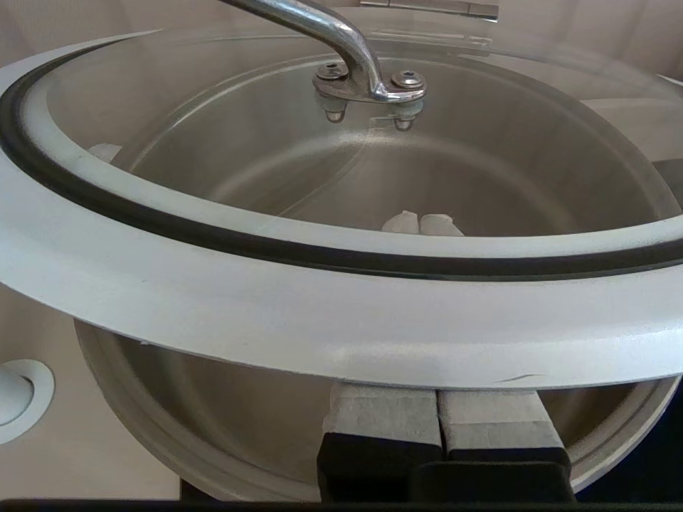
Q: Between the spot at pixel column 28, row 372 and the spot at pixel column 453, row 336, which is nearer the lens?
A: The spot at pixel column 453, row 336.
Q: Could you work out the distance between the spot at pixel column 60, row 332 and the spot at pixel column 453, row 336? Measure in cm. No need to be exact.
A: 36 cm.
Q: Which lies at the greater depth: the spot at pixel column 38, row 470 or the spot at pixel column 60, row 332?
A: The spot at pixel column 60, row 332.
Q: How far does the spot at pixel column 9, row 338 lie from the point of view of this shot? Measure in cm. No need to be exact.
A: 35 cm.
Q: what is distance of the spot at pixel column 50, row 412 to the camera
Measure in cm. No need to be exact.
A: 32 cm.
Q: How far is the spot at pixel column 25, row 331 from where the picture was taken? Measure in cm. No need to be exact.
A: 36 cm.
